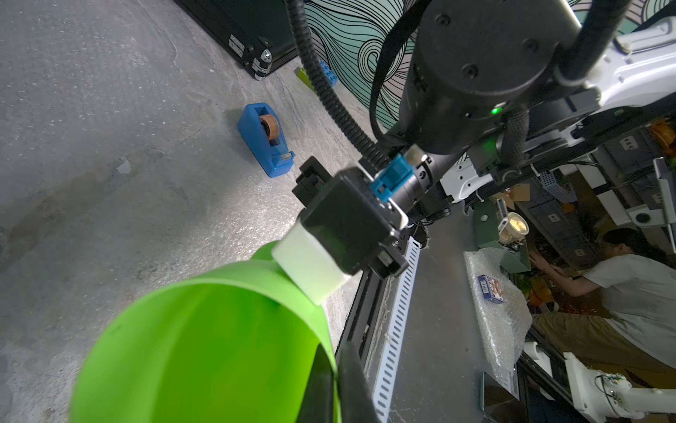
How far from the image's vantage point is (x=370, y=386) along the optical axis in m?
0.383

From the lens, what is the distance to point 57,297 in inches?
9.66

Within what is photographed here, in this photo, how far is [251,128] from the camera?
0.407 meters

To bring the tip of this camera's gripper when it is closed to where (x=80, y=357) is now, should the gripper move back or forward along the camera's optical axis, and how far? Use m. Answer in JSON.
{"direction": "forward", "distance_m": 0.144}

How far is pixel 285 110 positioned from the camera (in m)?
0.504

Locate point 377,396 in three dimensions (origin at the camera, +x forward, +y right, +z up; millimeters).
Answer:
(384, 72, -274)

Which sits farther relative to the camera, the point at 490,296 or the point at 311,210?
the point at 490,296

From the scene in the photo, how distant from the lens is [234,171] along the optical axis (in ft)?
1.297

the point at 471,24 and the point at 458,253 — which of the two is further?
the point at 458,253

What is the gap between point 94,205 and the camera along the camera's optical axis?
28.6 centimetres

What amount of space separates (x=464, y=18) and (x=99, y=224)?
39.4cm

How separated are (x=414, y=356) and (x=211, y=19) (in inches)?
27.97

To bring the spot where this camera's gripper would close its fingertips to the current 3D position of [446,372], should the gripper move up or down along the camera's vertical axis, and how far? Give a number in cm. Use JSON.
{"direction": "down", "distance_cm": 24.5}

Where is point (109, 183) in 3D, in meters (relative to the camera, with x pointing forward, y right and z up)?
(0.302, -0.286, 0.039)

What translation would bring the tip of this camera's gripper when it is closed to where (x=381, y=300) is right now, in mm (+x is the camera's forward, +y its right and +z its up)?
(359, 92, -101)

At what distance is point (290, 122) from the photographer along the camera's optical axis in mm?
500

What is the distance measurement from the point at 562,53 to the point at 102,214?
0.429m

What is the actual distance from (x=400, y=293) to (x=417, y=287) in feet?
0.190

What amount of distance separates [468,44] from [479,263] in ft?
2.274

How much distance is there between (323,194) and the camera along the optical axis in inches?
3.52

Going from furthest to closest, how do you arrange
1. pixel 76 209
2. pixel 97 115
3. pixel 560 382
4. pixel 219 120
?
pixel 560 382, pixel 219 120, pixel 97 115, pixel 76 209

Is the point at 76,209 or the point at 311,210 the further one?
the point at 76,209

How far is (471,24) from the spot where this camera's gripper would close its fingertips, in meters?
0.150

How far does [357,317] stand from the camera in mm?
416

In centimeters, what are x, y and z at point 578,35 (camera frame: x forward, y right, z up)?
(10.3, 10.7, 7.4)

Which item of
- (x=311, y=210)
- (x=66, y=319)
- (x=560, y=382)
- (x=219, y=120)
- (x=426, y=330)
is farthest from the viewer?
(x=560, y=382)

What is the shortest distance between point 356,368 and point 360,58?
759 millimetres
